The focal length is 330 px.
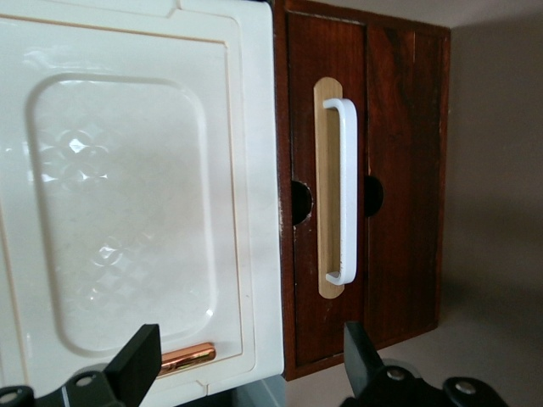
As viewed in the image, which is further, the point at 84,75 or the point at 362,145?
the point at 362,145

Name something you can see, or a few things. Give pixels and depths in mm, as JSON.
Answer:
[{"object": "white handle", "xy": [346, 191], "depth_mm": 277}]

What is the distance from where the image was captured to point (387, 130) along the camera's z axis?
32.3cm

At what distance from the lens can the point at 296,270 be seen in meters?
0.309

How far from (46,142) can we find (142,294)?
5.04 inches

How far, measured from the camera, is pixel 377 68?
12.14 inches

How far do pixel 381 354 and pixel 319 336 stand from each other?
0.576 feet

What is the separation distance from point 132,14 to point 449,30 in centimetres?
29.9

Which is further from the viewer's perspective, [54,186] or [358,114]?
[358,114]

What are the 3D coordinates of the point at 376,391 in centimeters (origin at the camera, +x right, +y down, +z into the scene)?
(3.0, 5.3, 9.5)

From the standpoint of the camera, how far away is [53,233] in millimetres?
226

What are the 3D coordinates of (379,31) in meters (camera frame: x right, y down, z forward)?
(0.098, -0.163, 0.302)

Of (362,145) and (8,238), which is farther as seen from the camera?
(362,145)

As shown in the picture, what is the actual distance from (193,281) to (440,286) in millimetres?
285

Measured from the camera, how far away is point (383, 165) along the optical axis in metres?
0.328

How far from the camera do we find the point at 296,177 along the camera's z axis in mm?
295

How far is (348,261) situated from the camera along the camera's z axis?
0.290 meters

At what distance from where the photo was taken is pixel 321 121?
0.951 feet
